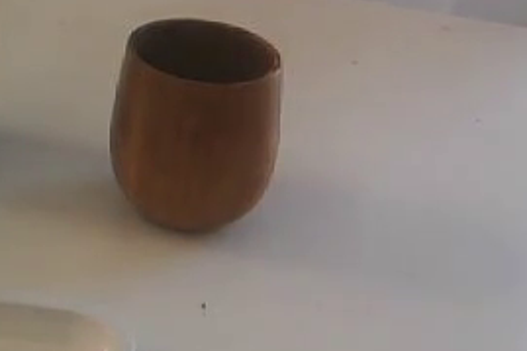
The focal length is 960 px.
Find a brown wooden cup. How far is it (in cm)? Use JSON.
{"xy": [196, 116], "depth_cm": 39.3}
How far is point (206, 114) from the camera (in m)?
0.393
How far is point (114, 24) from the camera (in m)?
0.635
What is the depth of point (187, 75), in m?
0.439
